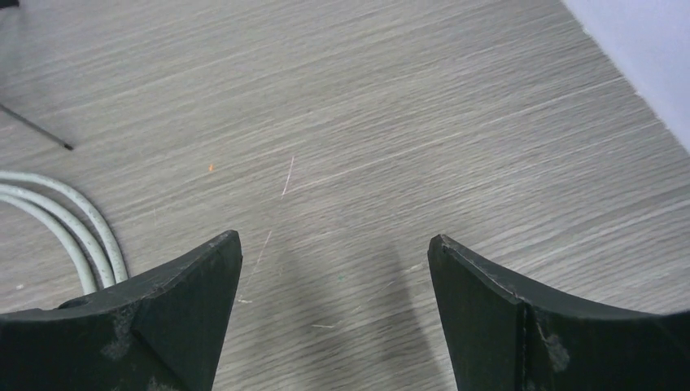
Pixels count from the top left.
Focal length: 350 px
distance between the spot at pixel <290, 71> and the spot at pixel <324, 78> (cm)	2.7
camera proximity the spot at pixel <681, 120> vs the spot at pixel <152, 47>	spot at pixel <681, 120>
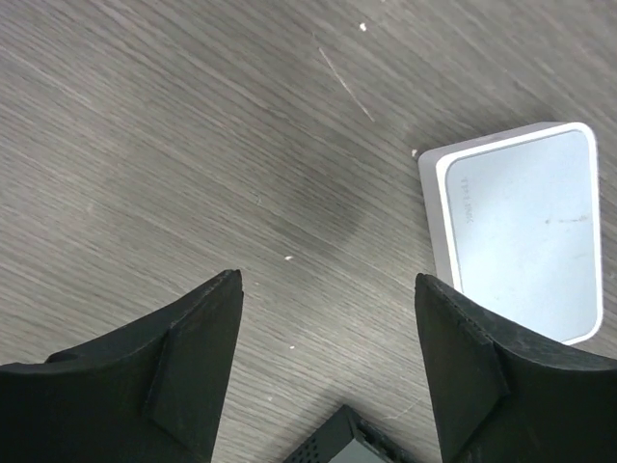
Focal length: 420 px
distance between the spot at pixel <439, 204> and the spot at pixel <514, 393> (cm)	11.3
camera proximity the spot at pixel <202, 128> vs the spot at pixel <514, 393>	spot at pixel <514, 393>
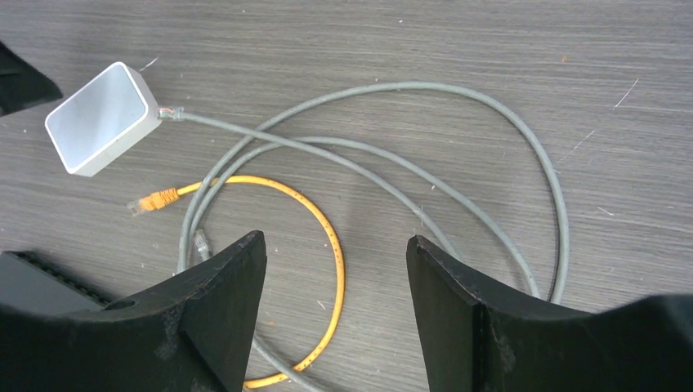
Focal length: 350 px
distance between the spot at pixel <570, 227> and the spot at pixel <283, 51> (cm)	29.1
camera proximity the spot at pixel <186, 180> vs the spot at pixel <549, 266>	spot at pixel <549, 266>
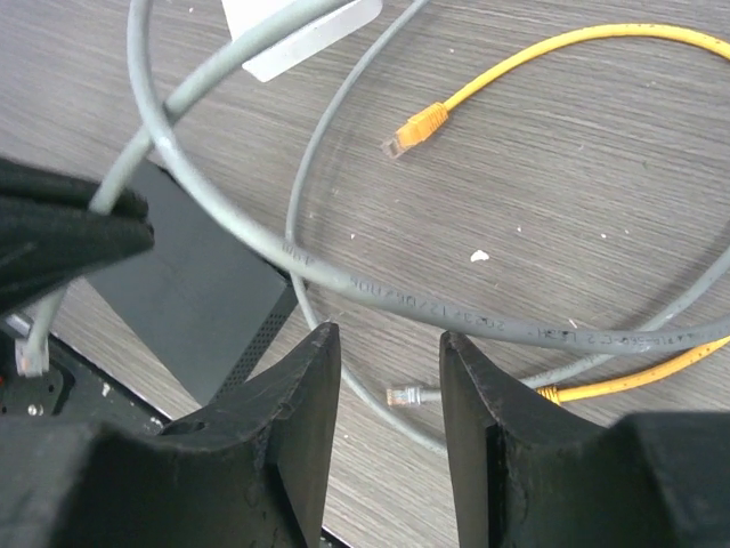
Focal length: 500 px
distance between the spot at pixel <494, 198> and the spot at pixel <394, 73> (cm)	10.9
